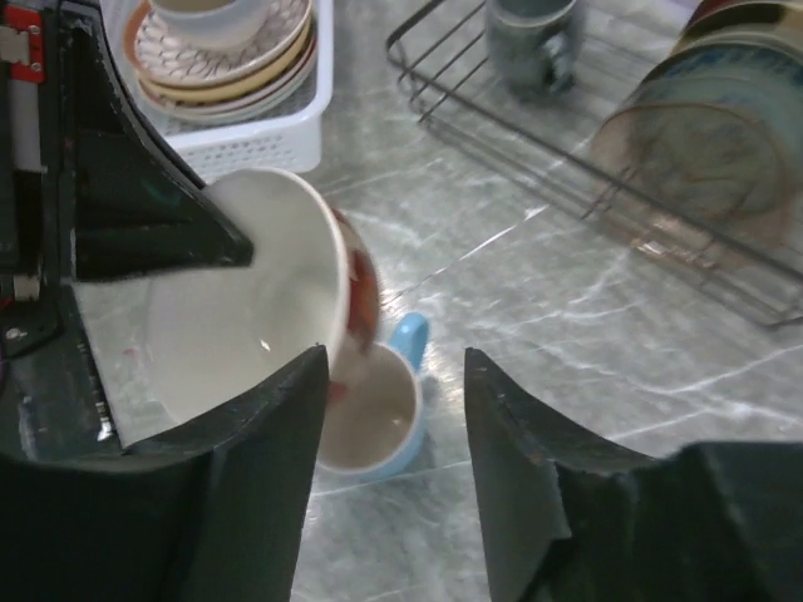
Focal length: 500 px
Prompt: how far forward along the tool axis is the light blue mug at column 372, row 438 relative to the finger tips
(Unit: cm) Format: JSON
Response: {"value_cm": 4.9}

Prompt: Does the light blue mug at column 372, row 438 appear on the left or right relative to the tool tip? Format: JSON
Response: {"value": "left"}

